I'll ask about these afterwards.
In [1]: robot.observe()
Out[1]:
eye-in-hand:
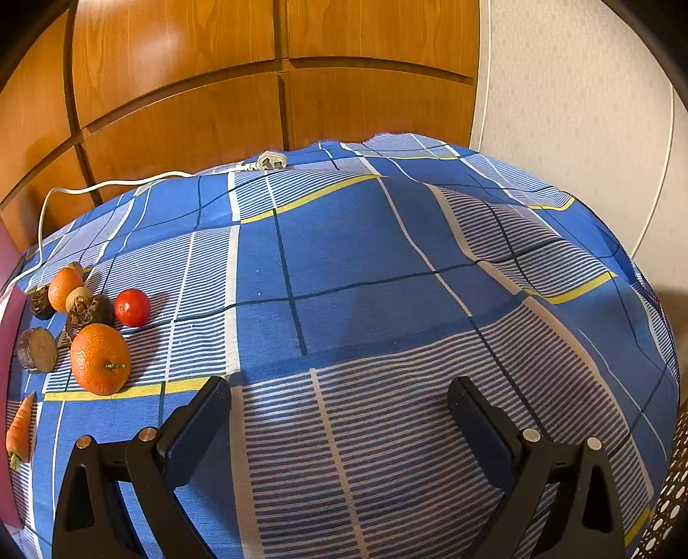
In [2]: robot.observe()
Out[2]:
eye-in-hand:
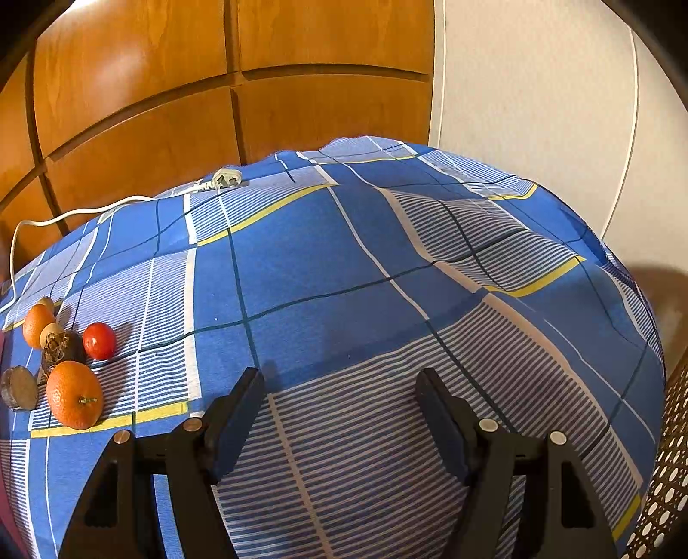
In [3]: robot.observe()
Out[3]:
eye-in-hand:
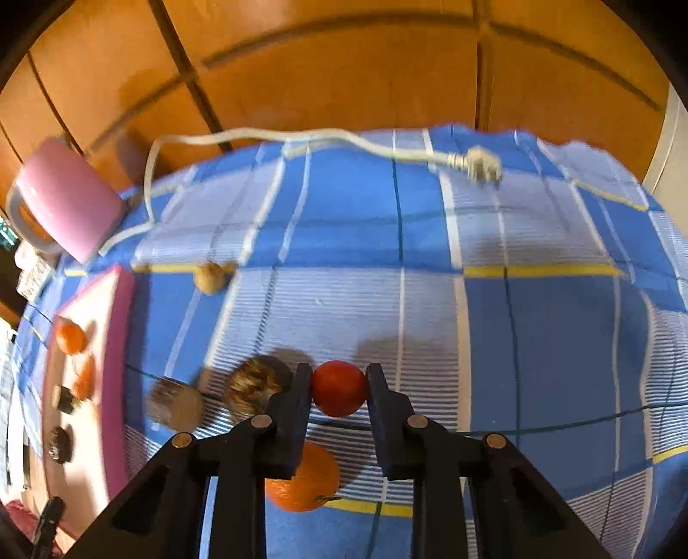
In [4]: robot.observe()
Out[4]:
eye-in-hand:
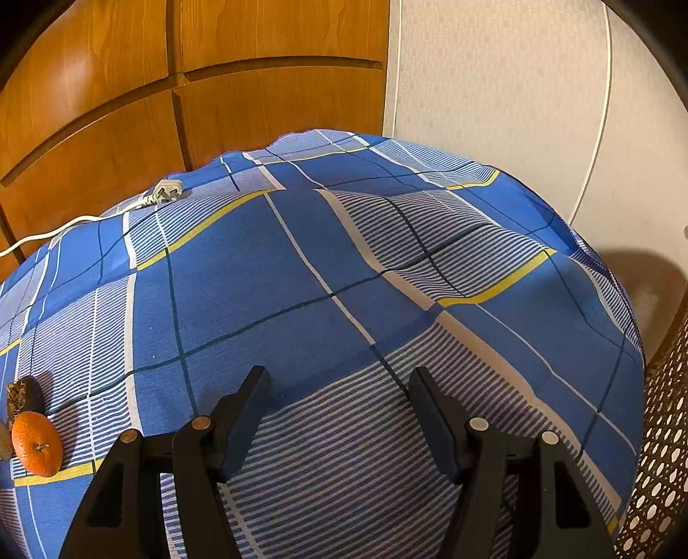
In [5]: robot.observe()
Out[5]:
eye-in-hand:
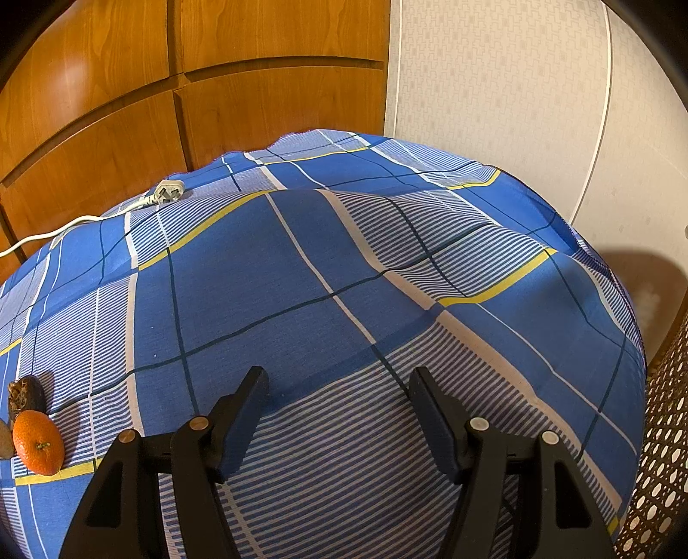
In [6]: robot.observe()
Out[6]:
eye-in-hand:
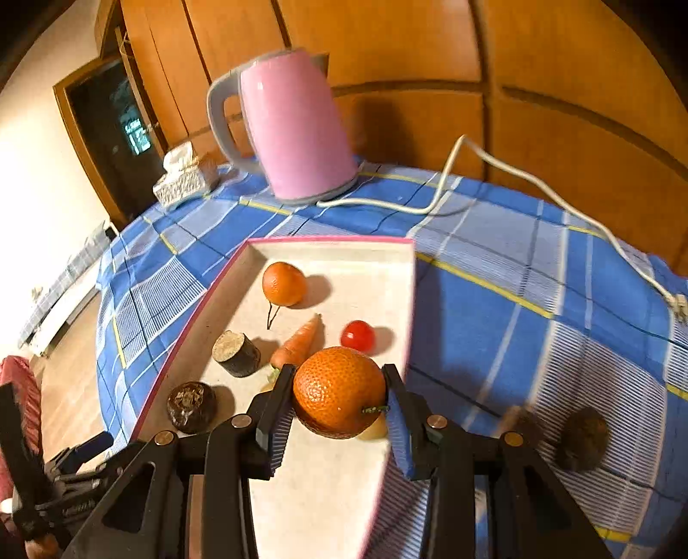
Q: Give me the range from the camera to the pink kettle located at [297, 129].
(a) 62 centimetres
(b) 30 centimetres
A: b
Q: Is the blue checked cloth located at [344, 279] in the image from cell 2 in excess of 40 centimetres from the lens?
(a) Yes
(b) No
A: b
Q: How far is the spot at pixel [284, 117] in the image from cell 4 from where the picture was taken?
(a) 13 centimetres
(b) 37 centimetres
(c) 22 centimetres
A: b
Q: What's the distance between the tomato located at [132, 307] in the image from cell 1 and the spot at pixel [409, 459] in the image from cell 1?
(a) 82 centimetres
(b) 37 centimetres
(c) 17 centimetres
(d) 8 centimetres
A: c
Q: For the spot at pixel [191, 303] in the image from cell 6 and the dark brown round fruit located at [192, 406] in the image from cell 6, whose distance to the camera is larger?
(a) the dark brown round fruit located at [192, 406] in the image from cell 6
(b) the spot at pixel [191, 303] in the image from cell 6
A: b
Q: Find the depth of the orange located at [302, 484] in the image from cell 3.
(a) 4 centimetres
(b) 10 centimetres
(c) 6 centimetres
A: b
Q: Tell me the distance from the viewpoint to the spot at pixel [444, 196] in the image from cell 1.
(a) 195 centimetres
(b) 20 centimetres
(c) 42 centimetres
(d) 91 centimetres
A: b
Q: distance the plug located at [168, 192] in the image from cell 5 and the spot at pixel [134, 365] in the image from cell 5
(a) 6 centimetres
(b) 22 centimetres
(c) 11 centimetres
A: b
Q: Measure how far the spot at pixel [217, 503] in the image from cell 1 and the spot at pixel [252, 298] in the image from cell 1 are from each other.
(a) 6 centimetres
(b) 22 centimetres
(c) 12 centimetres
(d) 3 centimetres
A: c
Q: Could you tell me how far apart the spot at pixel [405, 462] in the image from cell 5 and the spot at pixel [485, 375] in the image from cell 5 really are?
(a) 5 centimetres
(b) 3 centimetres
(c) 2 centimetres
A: a
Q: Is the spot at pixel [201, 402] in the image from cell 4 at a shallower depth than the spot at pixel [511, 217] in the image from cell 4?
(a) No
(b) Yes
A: b
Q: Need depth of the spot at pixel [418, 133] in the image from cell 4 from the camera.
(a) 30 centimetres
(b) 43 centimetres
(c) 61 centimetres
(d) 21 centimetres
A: b
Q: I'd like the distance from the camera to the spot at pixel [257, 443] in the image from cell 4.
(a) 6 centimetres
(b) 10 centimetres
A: b
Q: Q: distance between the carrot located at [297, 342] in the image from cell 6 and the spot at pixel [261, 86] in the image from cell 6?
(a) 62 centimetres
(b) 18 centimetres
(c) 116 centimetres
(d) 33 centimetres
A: d
